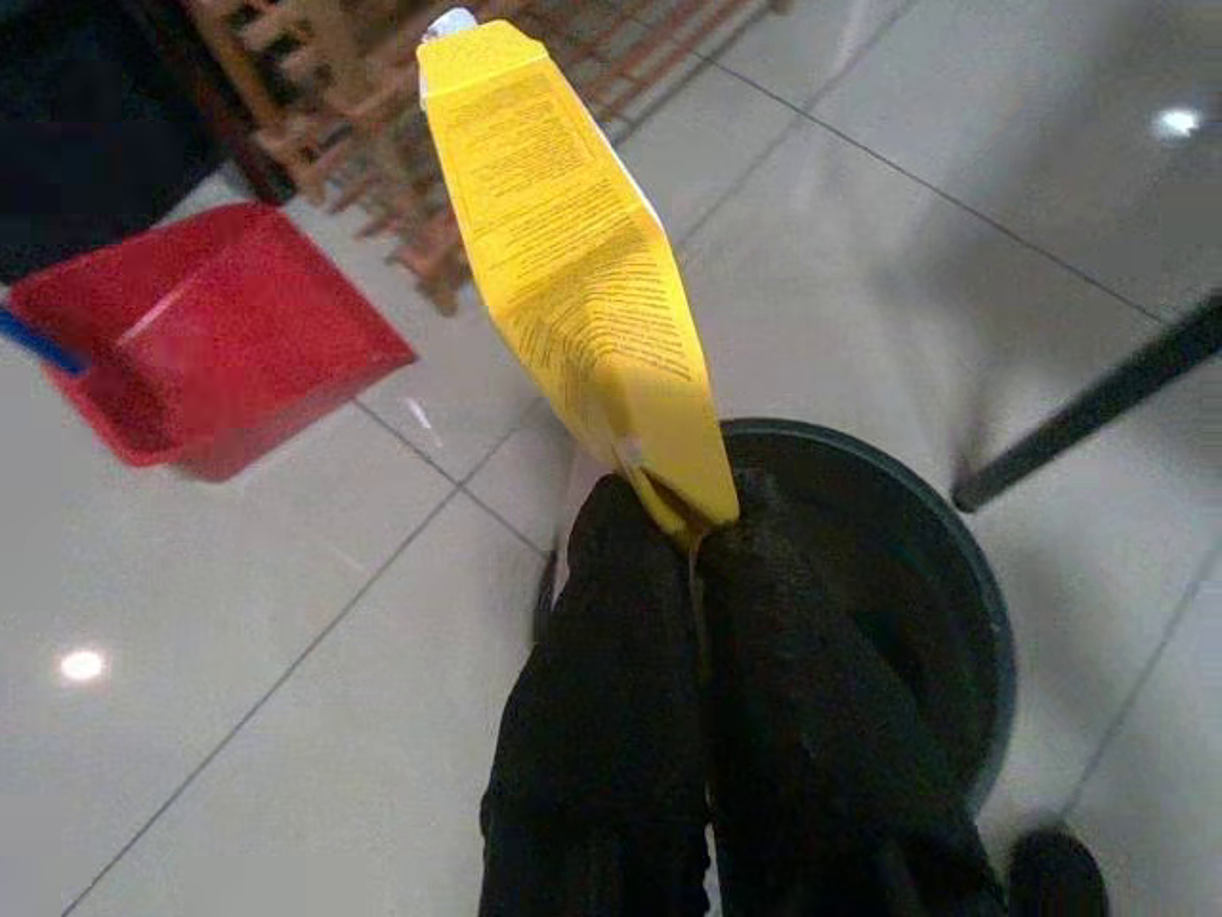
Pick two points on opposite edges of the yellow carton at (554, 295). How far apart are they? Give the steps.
True span ≈ 3.2 cm
Endpoints: (494, 326), (667, 240)
Span in the image = √((667 − 494)² + (326 − 240)²) = 193 px
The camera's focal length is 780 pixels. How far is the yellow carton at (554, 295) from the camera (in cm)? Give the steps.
Distance from the camera = focal length × true span ÷ span in the image = 780 × 3.2 ÷ 193 = 12.9 cm
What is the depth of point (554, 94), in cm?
16.6
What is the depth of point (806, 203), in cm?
79.0
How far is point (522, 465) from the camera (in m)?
0.717
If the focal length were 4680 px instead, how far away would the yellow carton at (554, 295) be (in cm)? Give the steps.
Distance from the camera = focal length × true span ÷ span in the image = 4680 × 3.2 ÷ 193 = 77.6 cm
